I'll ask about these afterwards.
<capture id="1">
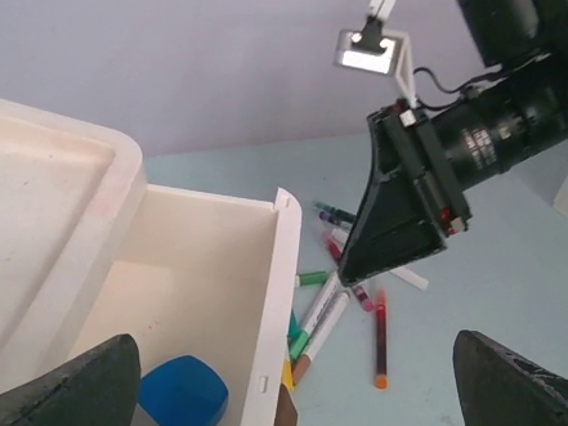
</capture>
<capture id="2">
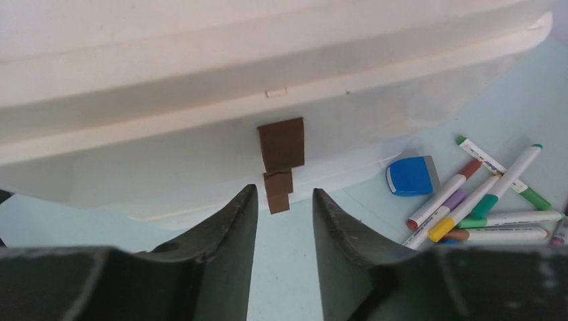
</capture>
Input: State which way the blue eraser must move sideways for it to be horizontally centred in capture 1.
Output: right
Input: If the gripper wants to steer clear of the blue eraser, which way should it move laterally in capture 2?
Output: left
